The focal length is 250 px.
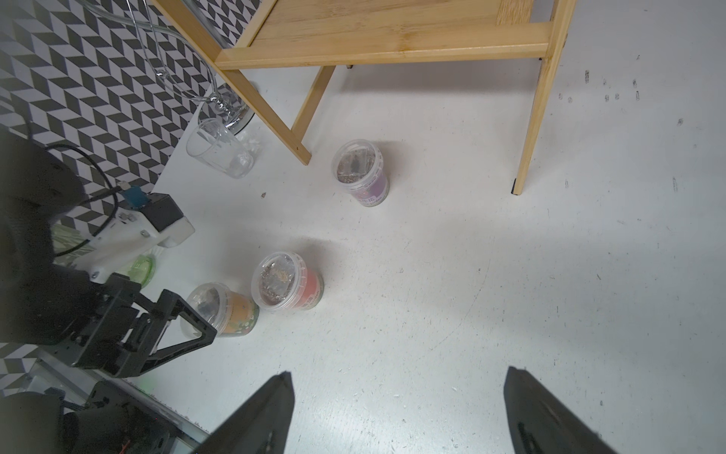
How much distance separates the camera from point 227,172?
17.97 inches

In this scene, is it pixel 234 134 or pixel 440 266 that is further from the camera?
pixel 234 134

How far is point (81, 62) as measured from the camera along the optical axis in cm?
49.7

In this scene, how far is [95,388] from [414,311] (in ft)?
1.602

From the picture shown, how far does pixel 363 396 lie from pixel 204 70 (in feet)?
2.795

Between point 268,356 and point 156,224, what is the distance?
19.1cm

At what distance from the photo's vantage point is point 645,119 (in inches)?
11.72

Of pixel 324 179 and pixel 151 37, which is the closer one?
pixel 324 179

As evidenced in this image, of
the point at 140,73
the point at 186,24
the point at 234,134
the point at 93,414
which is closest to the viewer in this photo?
the point at 186,24

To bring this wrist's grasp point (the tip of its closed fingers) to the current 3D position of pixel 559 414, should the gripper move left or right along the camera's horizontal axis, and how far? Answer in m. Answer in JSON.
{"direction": "right", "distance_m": 0.047}

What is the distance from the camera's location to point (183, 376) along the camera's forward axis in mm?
352

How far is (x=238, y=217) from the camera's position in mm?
426

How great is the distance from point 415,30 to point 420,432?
1.111 feet

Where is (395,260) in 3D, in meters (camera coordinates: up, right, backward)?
(-0.029, 0.021, -0.323)

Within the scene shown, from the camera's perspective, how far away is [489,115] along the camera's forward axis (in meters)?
0.357

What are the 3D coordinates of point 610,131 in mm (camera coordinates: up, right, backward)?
(119, 276, -304)

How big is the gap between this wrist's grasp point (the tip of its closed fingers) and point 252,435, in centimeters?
4.4

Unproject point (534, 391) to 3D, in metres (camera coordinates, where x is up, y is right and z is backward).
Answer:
(-0.043, 0.046, -0.076)

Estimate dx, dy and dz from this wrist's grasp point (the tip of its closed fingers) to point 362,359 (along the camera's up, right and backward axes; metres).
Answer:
(-0.083, -0.021, -0.199)

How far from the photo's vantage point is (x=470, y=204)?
32.0cm

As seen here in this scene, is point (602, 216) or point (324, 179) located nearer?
point (602, 216)

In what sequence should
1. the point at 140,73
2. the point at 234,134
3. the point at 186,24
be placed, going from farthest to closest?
1. the point at 140,73
2. the point at 234,134
3. the point at 186,24

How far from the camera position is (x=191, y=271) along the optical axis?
414 millimetres

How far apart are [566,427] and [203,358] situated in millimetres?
428

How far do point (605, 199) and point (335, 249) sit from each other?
0.323 meters

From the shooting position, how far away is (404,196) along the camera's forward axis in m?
0.351

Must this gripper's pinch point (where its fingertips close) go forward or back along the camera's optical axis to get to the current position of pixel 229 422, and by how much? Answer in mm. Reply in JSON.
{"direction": "back", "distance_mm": 29}
